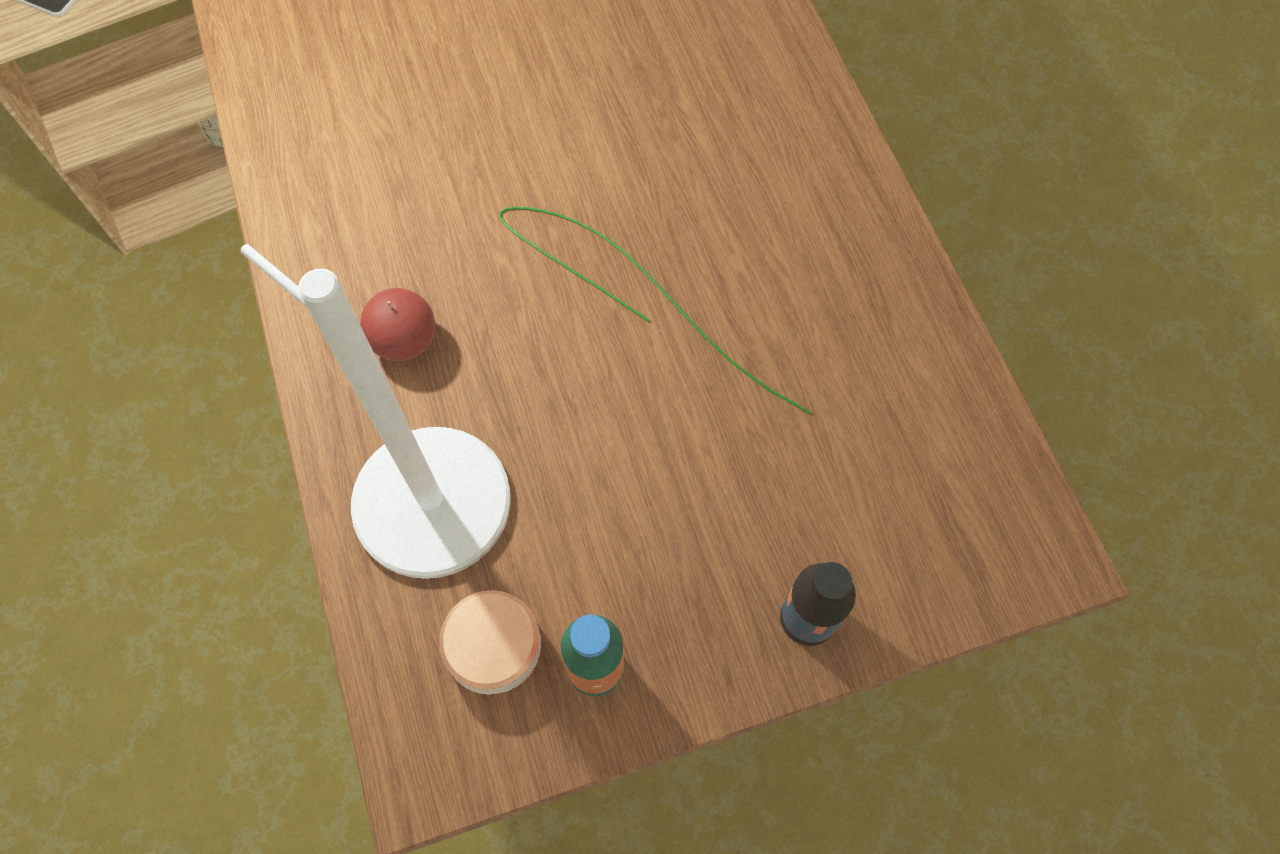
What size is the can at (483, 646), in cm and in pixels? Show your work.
Real size ≈ 8.4 cm
Edges: (448, 670), (532, 614)
Size in the image = √((532 - 448)² + (670 - 614)²) = 101 px
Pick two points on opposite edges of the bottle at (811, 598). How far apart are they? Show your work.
Real size ≈ 4.8 cm
Edges: (792, 586), (843, 619)
Size in the image = √((843 - 792)² + (619 - 586)²) = 61 px
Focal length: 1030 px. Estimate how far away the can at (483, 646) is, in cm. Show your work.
Distance from the camera = focal length · real size / size in the image = 1030 · 8.4 / 101 = 85.7 cm
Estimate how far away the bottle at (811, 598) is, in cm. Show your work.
Distance from the camera = focal length · real size / size in the image = 1030 · 4.8 / 61 = 81.0 cm
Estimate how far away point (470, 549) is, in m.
0.937
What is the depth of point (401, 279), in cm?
106.7
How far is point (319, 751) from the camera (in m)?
1.519
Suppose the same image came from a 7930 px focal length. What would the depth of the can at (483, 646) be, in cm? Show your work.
Distance from the camera = focal length · real size / size in the image = 7930 · 8.4 / 101 = 659.5 cm
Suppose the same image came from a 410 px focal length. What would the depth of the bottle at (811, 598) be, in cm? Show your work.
Distance from the camera = focal length · real size / size in the image = 410 · 4.8 / 61 = 32.3 cm
